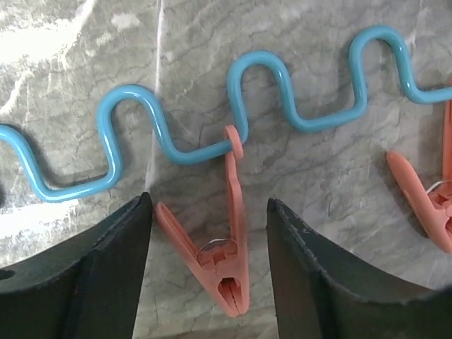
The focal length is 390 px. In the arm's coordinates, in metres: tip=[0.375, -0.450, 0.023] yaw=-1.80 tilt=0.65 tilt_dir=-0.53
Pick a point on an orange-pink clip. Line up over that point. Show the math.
Orange-pink clip: pixel (219, 266)
Where the gripper would land: (204, 198)
Offset right in the image: about 0.004 m
Offset up in the image: about -0.024 m
Image right, in the arm's axes = (cos(yaw), sin(yaw)) = (cos(-1.80), sin(-1.80)) = (-0.227, -0.974)
Image up, in the arm's axes = (-sin(yaw), cos(yaw)) = (0.974, -0.227)
Move = offset right * image right + offset up * image up = 0.004 * (-0.227, -0.974) + (-0.024) * (0.974, -0.227) = (-0.024, 0.002) m
New position = tip + move = (0.375, -0.450) + (-0.024, 0.002) = (0.351, -0.448) m
Length of the move = sqrt((-0.024)^2 + 0.002^2) = 0.024 m
Lined up before the move (within 0.02 m)? 0.024 >= 0.02, so no
